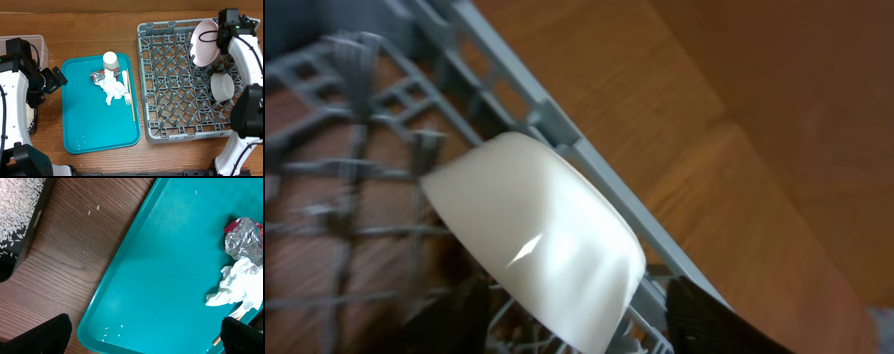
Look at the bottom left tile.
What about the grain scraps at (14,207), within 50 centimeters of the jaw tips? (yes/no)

yes

